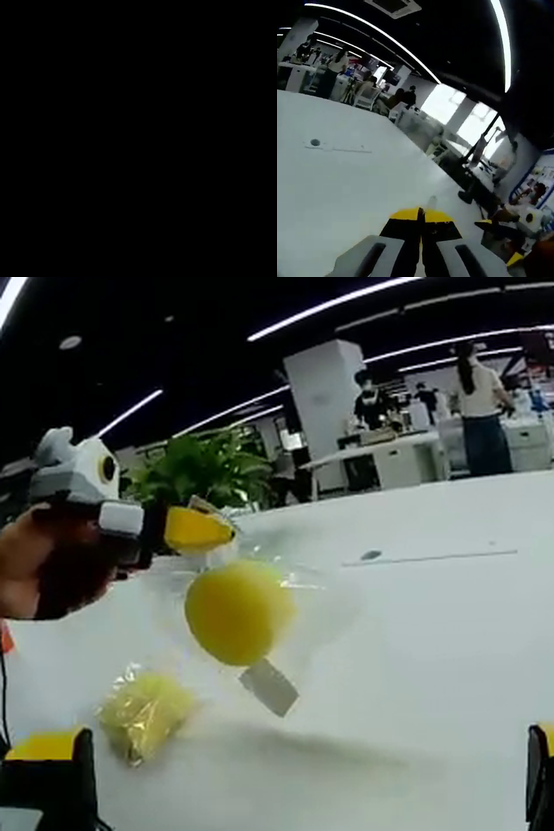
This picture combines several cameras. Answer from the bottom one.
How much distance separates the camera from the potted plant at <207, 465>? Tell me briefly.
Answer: The depth of the potted plant at <207, 465> is 0.813 metres.
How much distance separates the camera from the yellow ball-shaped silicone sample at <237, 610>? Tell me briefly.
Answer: The depth of the yellow ball-shaped silicone sample at <237, 610> is 0.252 metres.
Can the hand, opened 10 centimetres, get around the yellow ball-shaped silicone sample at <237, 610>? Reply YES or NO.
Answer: YES.
